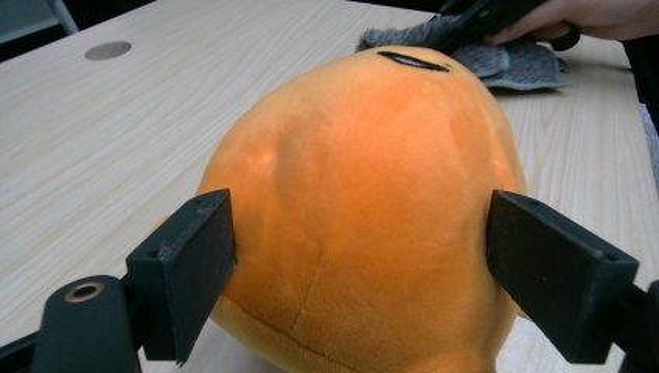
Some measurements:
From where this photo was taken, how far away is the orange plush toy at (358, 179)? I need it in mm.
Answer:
82 millimetres
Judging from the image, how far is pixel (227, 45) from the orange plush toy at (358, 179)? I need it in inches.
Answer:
14.0 inches
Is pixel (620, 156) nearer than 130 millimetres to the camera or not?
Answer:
no
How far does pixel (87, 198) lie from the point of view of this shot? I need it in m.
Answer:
0.222 metres
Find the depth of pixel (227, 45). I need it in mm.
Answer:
378 millimetres
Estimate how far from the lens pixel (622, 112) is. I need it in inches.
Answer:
10.7 inches
